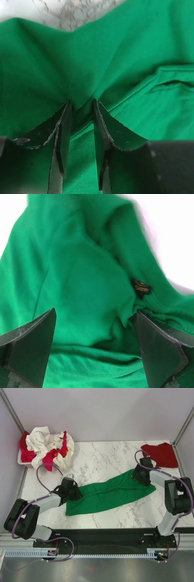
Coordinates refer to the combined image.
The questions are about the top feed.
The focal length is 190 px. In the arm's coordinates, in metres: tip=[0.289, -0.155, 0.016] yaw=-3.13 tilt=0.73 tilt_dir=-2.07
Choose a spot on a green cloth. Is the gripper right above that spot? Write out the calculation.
Green cloth: pixel (24, 63)
Where the gripper would land: (81, 105)
Gap right in the image ≈ -0.042 m
Gap up in the image ≈ 0.037 m
Image right, in the arm's axes = (cos(yaw), sin(yaw)) = (cos(-3.13), sin(-3.13)) = (-1.000, -0.012)
Image up, in the arm's axes = (-sin(yaw), cos(yaw)) = (0.012, -1.000)
Move = gap right × image right + gap up × image up = -0.042 × (-1.000, -0.012) + 0.037 × (0.012, -1.000) = (0.042, -0.036) m
New position = tip + move = (0.289, -0.155) + (0.042, -0.036) = (0.331, -0.191) m
Distance to move = √(0.042² + (-0.036)²) = 0.055 m
Lined up (within 0.02 m)? 0.055 ≥ 0.02, so no
